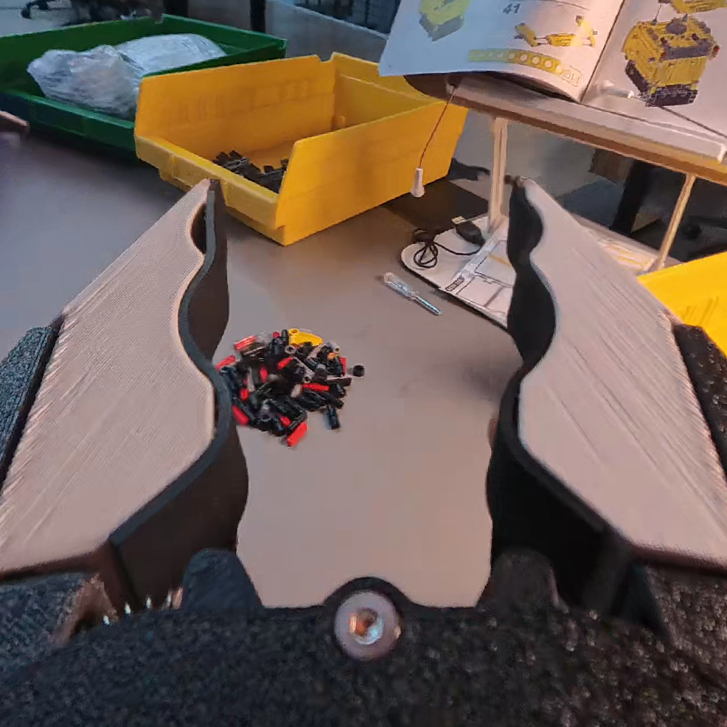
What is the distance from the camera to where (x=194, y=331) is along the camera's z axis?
0.305ft

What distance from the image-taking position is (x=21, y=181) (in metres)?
0.557

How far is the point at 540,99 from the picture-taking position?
365mm

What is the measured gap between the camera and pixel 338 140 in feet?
1.535

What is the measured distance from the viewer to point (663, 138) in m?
0.331

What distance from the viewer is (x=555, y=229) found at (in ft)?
0.358

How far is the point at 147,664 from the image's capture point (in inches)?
2.20

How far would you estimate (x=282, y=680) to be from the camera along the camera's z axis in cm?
5.5

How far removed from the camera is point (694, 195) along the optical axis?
242.1cm
